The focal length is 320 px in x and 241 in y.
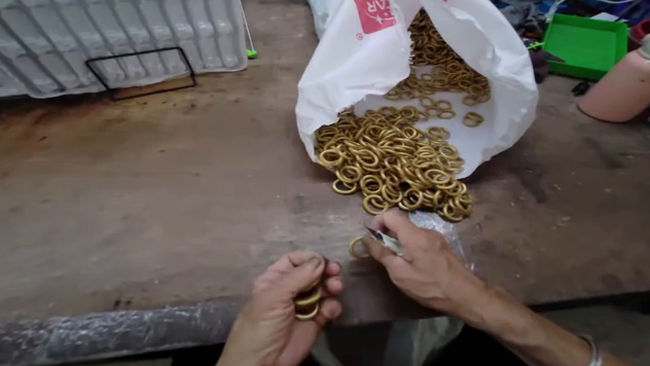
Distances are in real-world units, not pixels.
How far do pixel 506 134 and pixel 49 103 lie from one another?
0.723m

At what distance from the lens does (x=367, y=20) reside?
45.1 cm

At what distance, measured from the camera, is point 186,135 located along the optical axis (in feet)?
1.596

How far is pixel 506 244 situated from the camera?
39.0 cm

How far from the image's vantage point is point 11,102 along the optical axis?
0.534 metres

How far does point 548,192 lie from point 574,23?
583 millimetres

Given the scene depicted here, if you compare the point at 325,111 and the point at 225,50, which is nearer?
the point at 325,111

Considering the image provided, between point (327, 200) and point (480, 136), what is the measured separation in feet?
0.909

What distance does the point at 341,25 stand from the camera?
1.445 feet

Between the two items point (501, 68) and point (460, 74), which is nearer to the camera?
point (501, 68)

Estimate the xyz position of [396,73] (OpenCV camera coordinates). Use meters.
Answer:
(0.092, -0.185, 0.378)

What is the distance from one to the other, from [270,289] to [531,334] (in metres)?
0.196

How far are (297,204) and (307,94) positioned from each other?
7.70 inches

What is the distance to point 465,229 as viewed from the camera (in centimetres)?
40.3

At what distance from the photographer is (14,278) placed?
36.5 centimetres

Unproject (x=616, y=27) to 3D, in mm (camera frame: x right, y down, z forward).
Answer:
(650, -454, 627)

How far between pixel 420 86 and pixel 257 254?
460mm

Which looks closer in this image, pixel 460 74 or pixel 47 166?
pixel 47 166

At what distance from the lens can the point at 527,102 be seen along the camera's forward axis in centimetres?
33.9

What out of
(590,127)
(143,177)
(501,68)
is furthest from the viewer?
(590,127)

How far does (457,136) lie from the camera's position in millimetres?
488

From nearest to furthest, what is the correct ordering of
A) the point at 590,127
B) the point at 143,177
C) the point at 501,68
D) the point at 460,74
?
the point at 501,68
the point at 143,177
the point at 590,127
the point at 460,74

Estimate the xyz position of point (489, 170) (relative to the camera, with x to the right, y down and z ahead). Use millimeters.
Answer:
(229, -25, 453)
